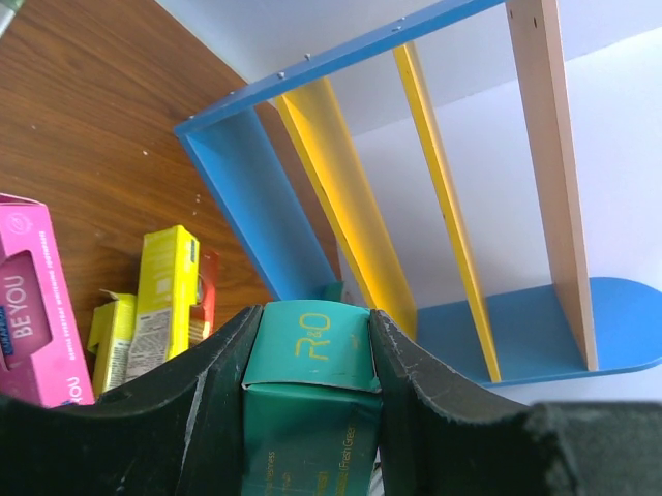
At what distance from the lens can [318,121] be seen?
0.51m

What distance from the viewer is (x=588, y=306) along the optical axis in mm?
501

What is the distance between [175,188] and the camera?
1.476 feet

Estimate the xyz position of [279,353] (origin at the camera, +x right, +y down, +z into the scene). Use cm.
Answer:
(-1.6, 2.9, 11.3)

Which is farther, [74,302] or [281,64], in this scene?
[281,64]

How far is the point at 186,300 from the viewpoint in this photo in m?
0.32

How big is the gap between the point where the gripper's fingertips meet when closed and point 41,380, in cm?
20.8

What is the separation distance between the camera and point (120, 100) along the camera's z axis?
404 millimetres

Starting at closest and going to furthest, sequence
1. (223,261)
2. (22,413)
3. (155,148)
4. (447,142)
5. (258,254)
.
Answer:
(22,413), (155,148), (223,261), (258,254), (447,142)

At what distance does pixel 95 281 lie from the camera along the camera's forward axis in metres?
0.33

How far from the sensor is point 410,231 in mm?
885

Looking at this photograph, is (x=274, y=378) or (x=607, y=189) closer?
(x=274, y=378)

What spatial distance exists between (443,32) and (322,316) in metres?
0.70

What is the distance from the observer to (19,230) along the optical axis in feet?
0.83

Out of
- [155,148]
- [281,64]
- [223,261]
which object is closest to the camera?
[155,148]

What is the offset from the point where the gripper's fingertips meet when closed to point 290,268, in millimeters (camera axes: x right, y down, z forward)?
(-67, 2, 490)

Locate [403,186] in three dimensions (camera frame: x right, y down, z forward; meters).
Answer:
(0.149, -0.146, 0.907)

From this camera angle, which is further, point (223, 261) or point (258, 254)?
point (258, 254)

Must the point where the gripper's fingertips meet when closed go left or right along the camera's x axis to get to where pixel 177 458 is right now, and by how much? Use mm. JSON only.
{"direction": "left", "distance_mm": 18}

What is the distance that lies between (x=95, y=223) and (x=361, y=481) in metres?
0.33

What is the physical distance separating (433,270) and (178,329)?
63.8cm

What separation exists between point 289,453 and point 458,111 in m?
0.90

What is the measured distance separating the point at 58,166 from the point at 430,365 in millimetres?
356

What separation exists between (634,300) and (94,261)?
0.74 metres

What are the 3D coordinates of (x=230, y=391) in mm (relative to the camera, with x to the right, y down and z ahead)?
(-26, 34, 99)

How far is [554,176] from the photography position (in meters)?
0.47

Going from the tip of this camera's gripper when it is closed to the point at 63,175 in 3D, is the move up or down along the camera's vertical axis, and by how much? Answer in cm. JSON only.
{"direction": "up", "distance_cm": 8.7}
